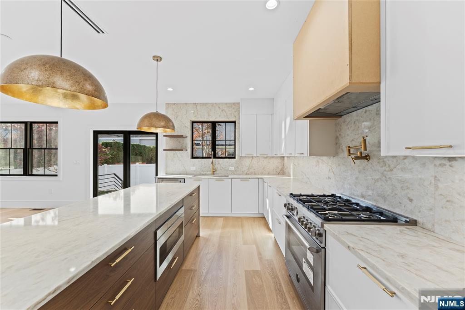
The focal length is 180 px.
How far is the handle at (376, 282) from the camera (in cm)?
77.4
